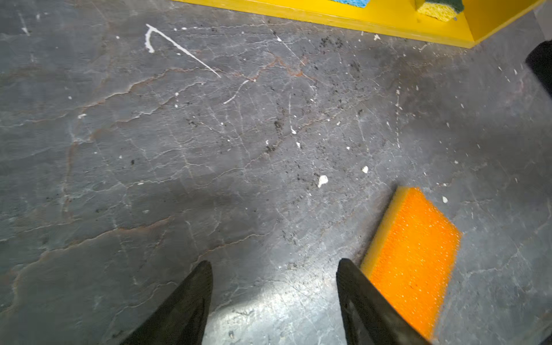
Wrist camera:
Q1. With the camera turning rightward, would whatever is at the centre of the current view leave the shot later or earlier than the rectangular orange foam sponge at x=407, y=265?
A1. Earlier.

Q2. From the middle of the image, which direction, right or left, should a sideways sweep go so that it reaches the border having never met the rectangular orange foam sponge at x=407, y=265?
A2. Left.

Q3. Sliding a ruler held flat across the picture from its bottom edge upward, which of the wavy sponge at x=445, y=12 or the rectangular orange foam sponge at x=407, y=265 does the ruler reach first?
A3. The rectangular orange foam sponge.

